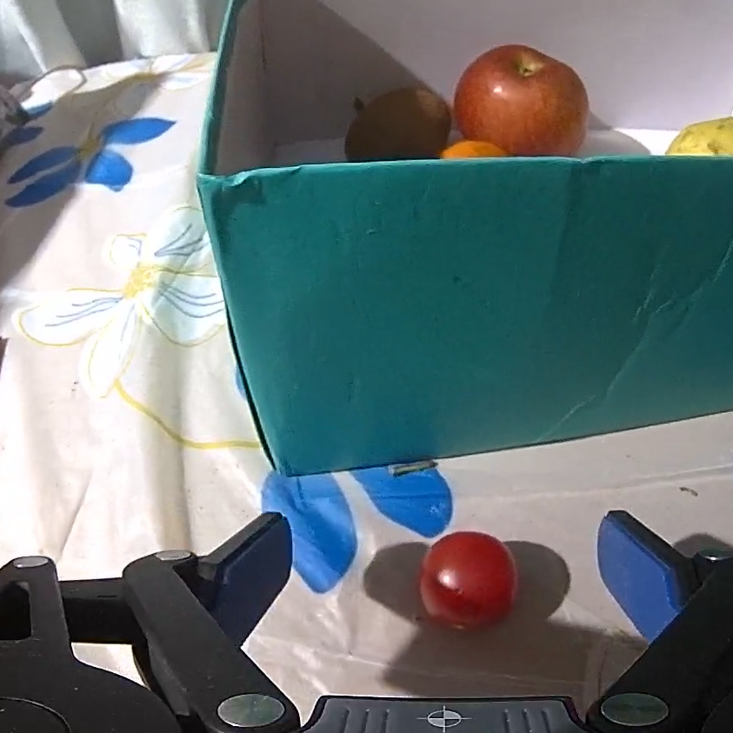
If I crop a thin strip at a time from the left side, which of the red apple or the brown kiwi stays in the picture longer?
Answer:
The red apple
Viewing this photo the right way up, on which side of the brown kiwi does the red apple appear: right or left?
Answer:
Right
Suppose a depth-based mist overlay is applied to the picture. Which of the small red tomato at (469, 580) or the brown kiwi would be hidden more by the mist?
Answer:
The brown kiwi
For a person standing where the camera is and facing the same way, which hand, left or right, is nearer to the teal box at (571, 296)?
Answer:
Right
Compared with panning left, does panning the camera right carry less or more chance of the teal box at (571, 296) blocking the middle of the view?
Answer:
More
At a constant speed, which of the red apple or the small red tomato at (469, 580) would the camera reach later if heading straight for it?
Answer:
The red apple
